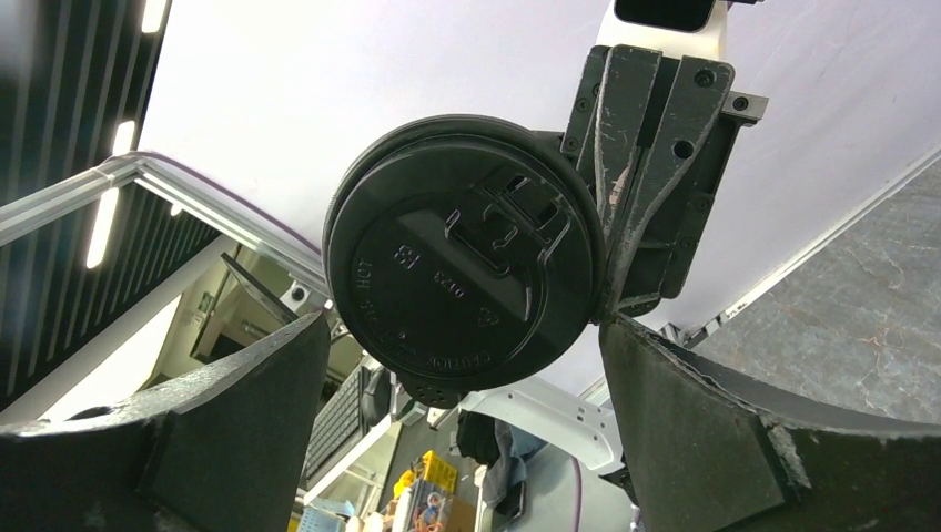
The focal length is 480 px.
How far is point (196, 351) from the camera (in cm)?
464.3
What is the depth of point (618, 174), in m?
0.182
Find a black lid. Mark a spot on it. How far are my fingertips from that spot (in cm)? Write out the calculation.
Where the fingertips would meet: pixel (463, 321), depth ~ 15.0 cm
Black lid: pixel (462, 235), depth ~ 14.1 cm
Ahead = object depth - fingertip depth = 14.1 - 15.0 = -0.9 cm
Right of the fingertips ~ 0.0 cm
Down from the fingertips ~ -2.6 cm
Distance = sqrt(ahead**2 + right**2 + down**2) = sqrt((-0.9)**2 + 0.0**2 + (-2.6)**2) = 2.8 cm
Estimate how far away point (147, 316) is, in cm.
402.5
